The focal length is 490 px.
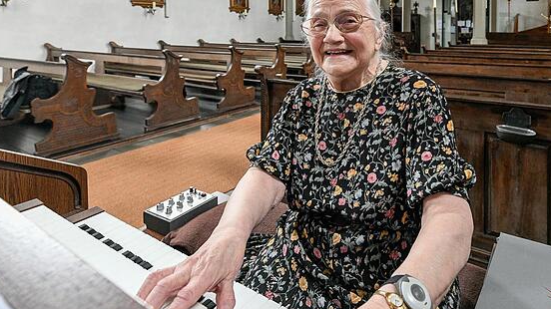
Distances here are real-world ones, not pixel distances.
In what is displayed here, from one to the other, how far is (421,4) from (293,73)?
11707 millimetres

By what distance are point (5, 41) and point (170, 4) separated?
3.47 m

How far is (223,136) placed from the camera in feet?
18.3

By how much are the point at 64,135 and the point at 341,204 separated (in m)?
4.51

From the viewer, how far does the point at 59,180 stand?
1460mm

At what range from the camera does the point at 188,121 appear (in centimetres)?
639

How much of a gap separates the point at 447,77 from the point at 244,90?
13.4 feet

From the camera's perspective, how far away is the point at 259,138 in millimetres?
5433

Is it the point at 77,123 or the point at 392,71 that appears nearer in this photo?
the point at 392,71

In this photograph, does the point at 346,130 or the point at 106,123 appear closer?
the point at 346,130

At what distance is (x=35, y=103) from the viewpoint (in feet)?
16.4

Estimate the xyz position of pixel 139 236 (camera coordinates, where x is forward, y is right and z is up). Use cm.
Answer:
(115, -31, -19)

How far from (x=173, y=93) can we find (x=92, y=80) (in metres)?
1.56

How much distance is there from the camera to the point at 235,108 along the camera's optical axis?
730 centimetres

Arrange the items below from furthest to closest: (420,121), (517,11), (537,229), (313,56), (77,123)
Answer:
(517,11), (77,123), (537,229), (313,56), (420,121)

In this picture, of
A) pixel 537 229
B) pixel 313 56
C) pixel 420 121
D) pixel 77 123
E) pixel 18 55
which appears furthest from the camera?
pixel 18 55

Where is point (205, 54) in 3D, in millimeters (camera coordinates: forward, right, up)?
(7793, -1107, 1592)

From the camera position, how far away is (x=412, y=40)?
1373 cm

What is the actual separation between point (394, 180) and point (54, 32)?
8320 millimetres

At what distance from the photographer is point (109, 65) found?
336 inches

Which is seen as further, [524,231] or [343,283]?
[524,231]

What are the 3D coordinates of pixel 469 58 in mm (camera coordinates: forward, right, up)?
(5125, 2099, 1042)

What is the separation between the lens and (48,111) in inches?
201
